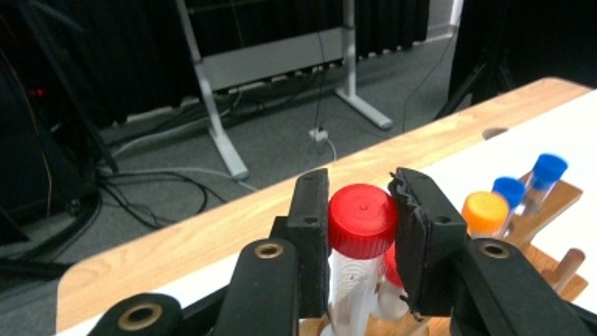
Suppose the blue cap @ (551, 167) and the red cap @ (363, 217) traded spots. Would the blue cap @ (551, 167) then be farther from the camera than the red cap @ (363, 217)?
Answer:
no
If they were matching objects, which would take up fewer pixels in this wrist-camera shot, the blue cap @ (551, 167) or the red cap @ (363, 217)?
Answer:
the blue cap
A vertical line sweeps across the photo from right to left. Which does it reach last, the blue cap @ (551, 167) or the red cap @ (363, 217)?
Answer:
the red cap
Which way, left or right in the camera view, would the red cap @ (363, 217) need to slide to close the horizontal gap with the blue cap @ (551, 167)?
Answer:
right
